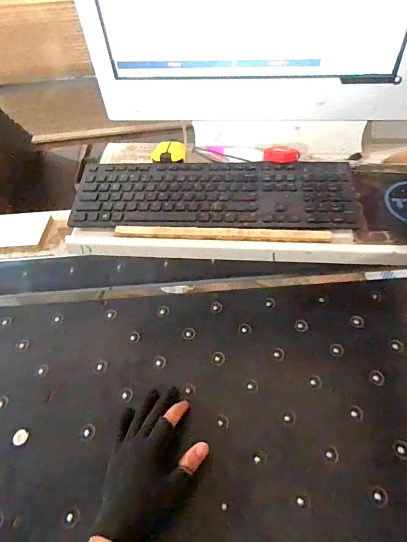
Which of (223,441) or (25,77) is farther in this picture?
(25,77)

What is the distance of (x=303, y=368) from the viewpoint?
23.01 inches

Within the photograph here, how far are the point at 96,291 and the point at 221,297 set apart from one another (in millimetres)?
254

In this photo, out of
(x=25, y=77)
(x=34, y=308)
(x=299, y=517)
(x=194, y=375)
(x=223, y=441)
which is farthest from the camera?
(x=25, y=77)

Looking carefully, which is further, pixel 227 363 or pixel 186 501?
pixel 227 363

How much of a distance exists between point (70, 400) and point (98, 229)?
0.912 feet

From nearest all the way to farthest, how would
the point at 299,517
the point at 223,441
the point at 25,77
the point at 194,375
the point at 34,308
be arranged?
the point at 299,517 < the point at 223,441 < the point at 194,375 < the point at 34,308 < the point at 25,77

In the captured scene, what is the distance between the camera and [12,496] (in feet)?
1.77

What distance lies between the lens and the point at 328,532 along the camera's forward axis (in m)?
0.47

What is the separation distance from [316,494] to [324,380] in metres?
0.15

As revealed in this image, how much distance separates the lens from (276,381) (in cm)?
57.9

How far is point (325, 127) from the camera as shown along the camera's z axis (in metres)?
0.57

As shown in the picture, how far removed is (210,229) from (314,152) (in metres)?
0.25

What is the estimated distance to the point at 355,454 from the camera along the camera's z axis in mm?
511

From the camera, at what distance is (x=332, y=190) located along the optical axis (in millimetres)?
530

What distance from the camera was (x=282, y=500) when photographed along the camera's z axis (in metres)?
0.49

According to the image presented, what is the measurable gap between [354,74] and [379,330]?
42.7cm

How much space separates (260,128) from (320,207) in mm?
190

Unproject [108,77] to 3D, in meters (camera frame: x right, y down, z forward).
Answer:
(-0.155, -0.318, 0.559)

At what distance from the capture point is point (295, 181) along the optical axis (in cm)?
54.1

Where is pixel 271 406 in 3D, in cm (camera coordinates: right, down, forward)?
(10.5, 20.1, 55.8)

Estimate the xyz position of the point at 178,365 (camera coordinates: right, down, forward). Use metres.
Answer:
(-0.040, 0.153, 0.612)

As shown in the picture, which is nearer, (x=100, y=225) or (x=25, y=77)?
(x=100, y=225)
